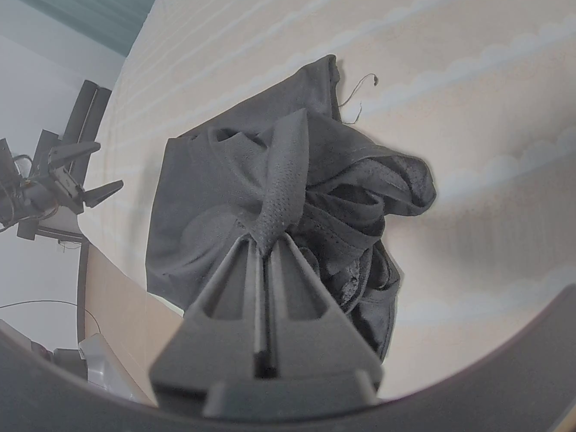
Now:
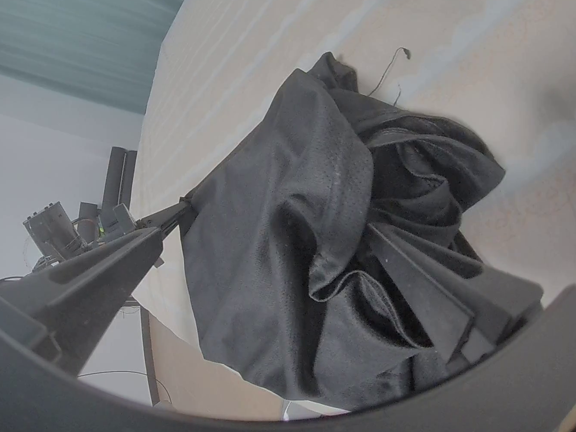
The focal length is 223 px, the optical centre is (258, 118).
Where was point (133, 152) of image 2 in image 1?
[106, 90]
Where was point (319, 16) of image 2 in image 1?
[318, 23]
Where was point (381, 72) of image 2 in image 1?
[352, 88]
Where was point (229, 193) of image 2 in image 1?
[203, 151]
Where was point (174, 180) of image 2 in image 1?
[148, 127]
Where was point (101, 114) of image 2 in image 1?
[81, 44]
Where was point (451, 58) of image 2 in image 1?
[406, 97]
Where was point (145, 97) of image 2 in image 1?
[131, 39]
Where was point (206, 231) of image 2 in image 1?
[174, 179]
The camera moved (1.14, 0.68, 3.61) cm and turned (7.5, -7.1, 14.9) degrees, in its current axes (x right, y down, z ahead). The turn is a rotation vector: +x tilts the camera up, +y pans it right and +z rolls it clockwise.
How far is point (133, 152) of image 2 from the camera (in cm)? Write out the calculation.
In image 1: (106, 90)
Lens distortion: too large to triangulate
Depth ≈ 225.3 cm
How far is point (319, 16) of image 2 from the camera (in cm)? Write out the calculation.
In image 1: (318, 23)
Lens distortion: too large to triangulate
Depth ≈ 20.5 cm
